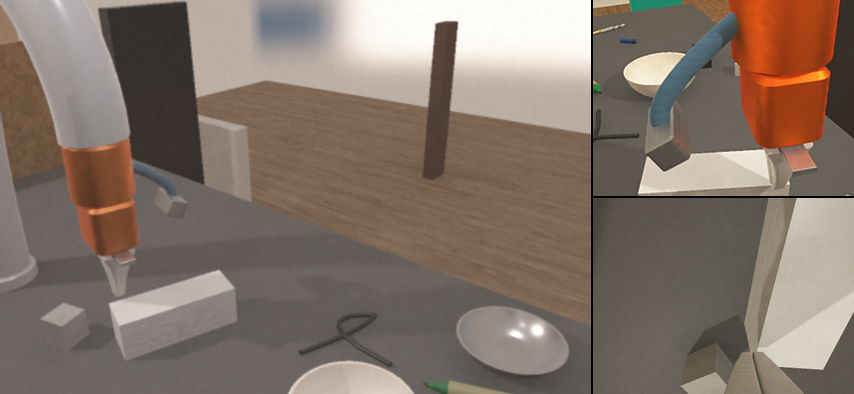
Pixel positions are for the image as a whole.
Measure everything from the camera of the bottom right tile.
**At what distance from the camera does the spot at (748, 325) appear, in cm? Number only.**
15.1

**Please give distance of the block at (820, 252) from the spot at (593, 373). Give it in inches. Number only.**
10.3

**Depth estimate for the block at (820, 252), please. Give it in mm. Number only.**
88

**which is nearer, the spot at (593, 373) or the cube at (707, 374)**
cube at (707, 374)

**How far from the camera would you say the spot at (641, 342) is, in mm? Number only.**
178

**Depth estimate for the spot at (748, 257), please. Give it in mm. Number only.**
141

